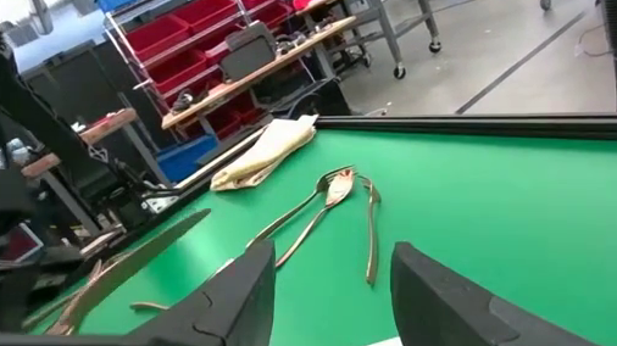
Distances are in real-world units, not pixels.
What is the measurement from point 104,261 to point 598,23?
3.593 m

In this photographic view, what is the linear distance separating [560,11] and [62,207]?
169.07 inches

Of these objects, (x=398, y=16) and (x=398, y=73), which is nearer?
(x=398, y=73)

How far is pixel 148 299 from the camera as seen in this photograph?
0.489 m

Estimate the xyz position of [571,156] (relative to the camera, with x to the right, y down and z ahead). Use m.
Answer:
(0.236, -0.015, 0.360)

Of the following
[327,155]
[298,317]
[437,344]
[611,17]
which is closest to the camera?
[437,344]

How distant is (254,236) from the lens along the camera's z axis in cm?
50.3

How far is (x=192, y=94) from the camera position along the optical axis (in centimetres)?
343.9

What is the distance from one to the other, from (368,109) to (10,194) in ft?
11.645

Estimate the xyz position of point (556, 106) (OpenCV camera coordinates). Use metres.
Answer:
(1.363, -0.364, 2.213)

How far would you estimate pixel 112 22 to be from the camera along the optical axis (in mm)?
3207

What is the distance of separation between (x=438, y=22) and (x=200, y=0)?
3.300 metres

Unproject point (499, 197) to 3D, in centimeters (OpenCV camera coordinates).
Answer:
(16.9, 2.2, 35.5)

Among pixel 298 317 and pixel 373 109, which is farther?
pixel 373 109

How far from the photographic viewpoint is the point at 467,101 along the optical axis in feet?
9.163

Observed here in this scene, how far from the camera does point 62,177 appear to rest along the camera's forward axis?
254.9cm

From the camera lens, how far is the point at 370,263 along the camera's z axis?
1.127ft

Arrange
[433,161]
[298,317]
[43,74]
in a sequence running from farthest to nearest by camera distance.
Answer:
[43,74] → [433,161] → [298,317]

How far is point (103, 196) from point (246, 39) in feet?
8.899

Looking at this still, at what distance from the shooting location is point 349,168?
51.4cm

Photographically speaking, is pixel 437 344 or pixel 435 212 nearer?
pixel 437 344

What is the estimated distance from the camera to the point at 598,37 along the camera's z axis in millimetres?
2751

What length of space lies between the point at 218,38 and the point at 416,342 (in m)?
3.826
